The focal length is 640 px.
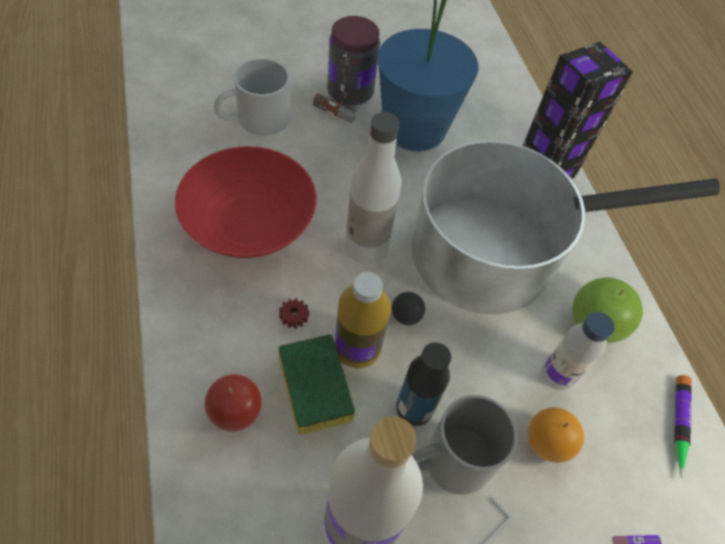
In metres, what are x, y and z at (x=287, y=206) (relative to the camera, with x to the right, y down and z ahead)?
(-0.104, -0.092, 0.887)

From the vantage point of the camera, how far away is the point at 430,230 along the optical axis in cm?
76.8

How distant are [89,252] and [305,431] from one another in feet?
4.18

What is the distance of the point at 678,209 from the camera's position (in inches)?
79.59

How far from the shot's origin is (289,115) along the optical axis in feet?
3.22

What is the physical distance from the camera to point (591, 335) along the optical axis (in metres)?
0.68

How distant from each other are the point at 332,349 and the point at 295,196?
0.24 m

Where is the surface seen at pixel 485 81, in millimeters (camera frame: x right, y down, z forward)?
(208, -320, 1076)

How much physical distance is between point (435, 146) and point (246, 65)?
30.8cm

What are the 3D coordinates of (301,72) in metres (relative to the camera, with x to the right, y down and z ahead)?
(-0.101, -0.330, 1.052)

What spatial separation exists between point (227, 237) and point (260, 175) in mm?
107

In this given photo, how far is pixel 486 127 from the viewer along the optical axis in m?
1.02

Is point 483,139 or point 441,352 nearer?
point 441,352

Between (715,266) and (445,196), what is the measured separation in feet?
4.50

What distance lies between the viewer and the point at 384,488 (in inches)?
18.38

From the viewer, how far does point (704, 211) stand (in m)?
2.03

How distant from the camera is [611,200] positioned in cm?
79.4

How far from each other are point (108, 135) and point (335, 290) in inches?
57.83

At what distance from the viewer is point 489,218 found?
911 millimetres
